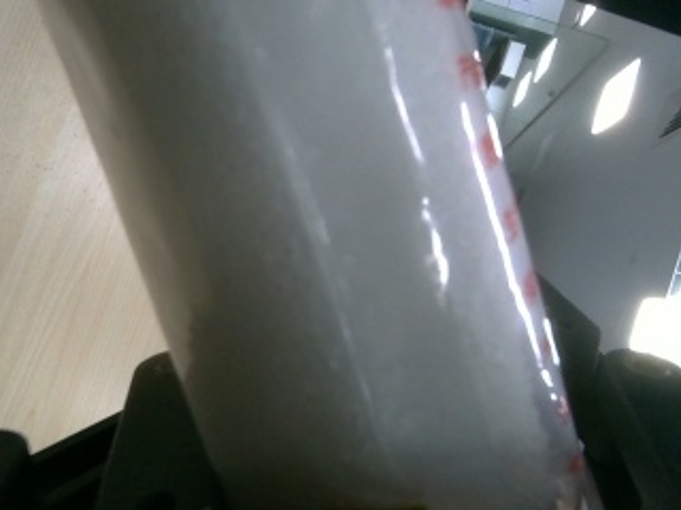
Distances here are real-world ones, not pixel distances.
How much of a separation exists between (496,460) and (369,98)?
5.0 cm

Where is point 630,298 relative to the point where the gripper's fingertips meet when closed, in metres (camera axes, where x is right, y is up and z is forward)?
(1.550, -0.227, 2.363)

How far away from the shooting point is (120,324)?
369 mm

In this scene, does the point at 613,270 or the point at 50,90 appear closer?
the point at 50,90

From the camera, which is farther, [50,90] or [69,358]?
[69,358]

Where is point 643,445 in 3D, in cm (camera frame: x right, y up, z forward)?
(4.0, -2.5, 6.1)

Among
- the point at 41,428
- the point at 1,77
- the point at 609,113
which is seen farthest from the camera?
the point at 609,113

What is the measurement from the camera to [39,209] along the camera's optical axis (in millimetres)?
234

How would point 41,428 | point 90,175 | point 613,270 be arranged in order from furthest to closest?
point 613,270 → point 41,428 → point 90,175

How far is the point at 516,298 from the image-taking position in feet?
0.201

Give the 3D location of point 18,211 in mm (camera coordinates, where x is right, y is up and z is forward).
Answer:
(-156, 21, 221)

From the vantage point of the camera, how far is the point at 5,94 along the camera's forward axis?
0.192 metres

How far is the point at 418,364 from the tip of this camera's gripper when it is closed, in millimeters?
53

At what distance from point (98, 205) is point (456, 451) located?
0.935 ft

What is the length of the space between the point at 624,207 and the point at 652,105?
633mm

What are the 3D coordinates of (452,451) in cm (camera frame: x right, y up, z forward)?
(1.5, -2.6, 6.2)

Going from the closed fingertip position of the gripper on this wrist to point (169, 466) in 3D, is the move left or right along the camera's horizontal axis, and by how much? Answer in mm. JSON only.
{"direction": "left", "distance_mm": 31}

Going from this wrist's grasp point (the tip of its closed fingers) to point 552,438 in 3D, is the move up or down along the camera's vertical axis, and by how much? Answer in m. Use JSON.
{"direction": "down", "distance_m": 0.019}

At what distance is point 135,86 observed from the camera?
0.173 ft

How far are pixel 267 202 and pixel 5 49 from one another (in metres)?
0.199

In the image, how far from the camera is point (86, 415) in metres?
0.363

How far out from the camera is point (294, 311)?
56 millimetres

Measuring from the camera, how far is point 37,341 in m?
0.270

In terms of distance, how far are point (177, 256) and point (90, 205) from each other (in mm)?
256

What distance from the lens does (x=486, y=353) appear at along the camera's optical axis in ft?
0.199

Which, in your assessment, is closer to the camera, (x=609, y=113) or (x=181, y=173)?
(x=181, y=173)
